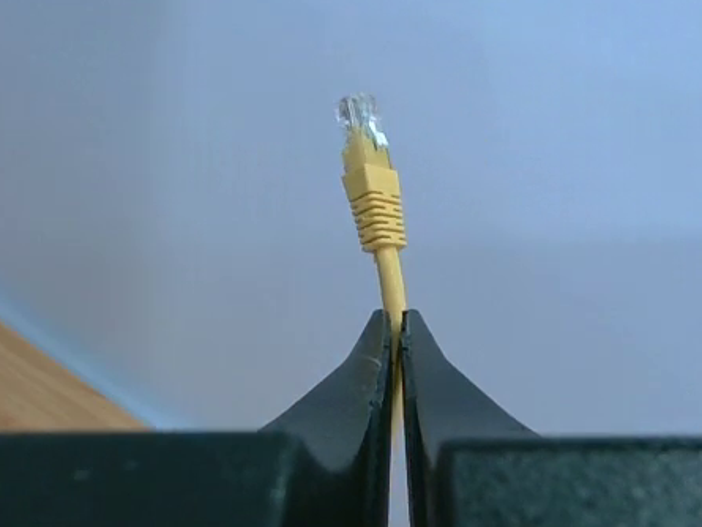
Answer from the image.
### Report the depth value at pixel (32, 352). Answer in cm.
Approximately 64.2 centimetres.

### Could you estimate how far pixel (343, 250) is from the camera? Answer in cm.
Approximately 59.7 centimetres.

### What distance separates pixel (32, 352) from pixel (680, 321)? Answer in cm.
Approximately 65.0 centimetres.

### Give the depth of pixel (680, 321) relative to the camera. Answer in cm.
Approximately 58.3 centimetres.

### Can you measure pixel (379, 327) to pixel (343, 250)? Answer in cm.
Approximately 46.7 centimetres.

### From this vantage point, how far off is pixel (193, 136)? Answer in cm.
Approximately 56.5 centimetres.

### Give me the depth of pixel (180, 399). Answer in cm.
Approximately 69.8 centimetres.

